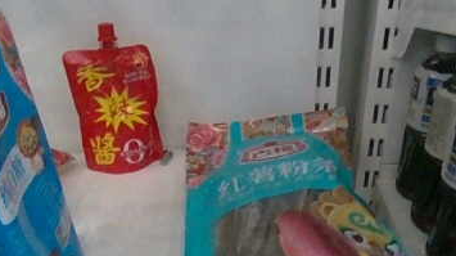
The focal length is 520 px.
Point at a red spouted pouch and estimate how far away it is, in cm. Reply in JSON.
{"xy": [112, 80], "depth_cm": 57.9}
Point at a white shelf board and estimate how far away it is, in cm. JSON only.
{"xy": [130, 215], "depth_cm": 55.0}
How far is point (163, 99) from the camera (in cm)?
64.5
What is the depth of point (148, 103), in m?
0.605
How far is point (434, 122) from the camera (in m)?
0.548
